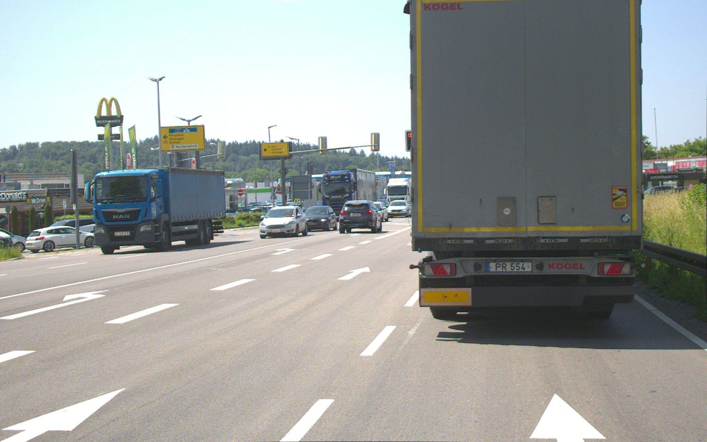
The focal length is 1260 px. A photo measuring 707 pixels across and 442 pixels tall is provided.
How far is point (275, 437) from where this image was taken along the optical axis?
8.34 metres

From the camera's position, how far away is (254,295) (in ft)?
68.6

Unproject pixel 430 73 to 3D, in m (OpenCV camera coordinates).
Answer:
(0.86, -1.54, 13.72)

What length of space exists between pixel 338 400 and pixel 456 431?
61.3 inches

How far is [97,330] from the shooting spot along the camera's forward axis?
15660 mm

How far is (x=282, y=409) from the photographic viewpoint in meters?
9.44

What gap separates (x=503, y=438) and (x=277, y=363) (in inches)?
174

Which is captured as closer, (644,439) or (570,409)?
(644,439)

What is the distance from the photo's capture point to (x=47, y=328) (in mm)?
15735

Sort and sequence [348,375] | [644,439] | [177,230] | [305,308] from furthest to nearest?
[177,230], [305,308], [348,375], [644,439]

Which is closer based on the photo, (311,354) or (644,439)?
(644,439)

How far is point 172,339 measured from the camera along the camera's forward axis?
14550mm

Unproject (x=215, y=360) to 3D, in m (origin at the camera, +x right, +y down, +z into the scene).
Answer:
(-1.36, 1.42, 12.57)

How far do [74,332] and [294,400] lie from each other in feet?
20.0

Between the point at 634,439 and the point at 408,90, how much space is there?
6213mm

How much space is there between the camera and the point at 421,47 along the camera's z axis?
13543 millimetres

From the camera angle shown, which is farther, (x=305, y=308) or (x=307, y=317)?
(x=305, y=308)

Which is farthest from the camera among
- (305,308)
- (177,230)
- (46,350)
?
(177,230)

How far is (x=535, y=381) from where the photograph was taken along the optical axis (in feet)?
35.9

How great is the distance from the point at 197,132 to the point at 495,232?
5844 centimetres

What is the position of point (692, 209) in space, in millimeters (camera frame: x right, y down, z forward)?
(11274, -224, 41704)

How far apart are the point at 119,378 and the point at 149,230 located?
35054 mm

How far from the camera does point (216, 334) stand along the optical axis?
15207mm
